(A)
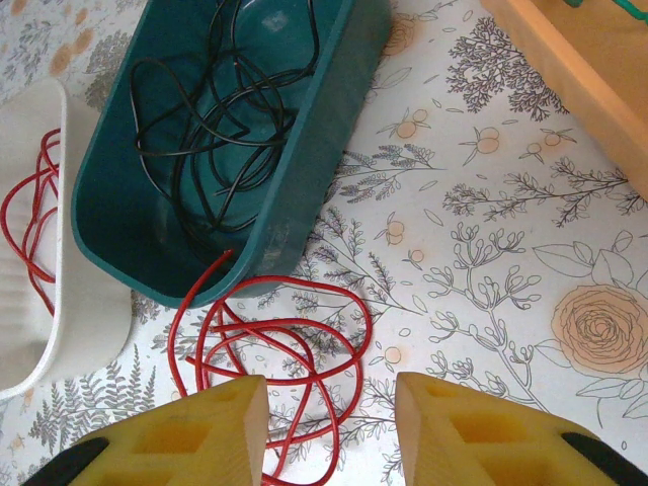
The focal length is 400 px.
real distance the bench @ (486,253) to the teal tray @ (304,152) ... 10.5 cm.
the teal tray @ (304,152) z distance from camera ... 19.4 cm.
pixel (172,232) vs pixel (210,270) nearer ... Pixel (210,270).
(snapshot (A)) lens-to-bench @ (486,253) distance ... 20.0 cm.
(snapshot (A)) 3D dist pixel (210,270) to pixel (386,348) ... 10.3 cm.
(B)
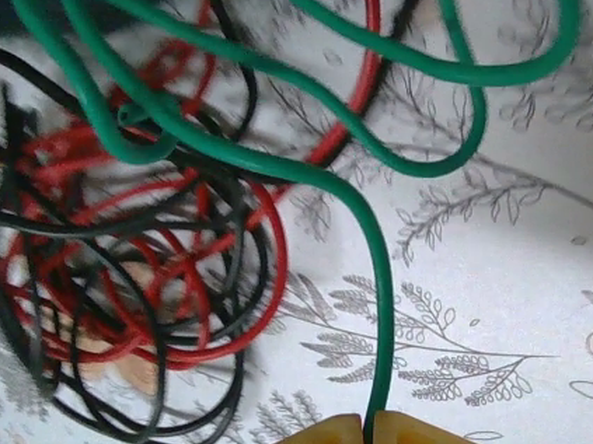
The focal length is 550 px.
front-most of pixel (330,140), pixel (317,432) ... Pixel (317,432).
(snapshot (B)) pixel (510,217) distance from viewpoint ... 12.5 cm.
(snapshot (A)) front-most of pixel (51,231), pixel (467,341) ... Pixel (467,341).
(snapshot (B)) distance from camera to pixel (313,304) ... 16.6 cm.
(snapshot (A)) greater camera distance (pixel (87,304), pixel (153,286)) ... Pixel (87,304).
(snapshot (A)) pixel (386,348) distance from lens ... 21.3 cm.
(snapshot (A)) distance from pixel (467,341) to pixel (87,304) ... 24.4 cm.
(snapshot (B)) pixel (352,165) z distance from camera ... 14.7 cm.
